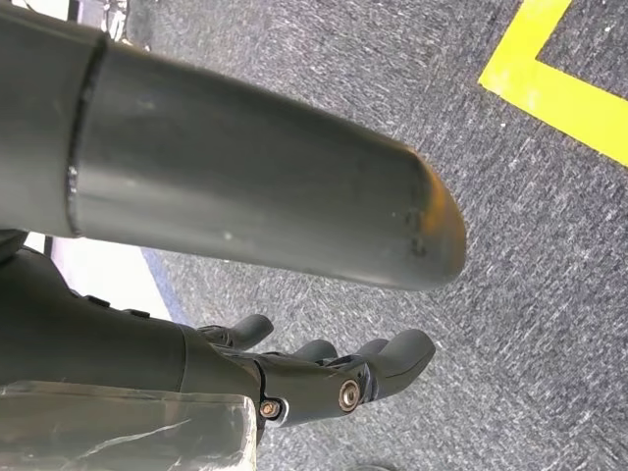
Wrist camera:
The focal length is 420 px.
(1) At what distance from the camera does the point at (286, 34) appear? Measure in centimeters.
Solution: 94.3 cm
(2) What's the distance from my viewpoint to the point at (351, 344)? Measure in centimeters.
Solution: 84.1 cm
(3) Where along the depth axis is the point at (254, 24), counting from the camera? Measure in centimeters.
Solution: 102.7 cm
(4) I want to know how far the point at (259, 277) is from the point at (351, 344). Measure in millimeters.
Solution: 323 mm
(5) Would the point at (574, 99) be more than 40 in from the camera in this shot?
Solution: no
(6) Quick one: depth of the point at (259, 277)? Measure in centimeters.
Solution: 105.7 cm
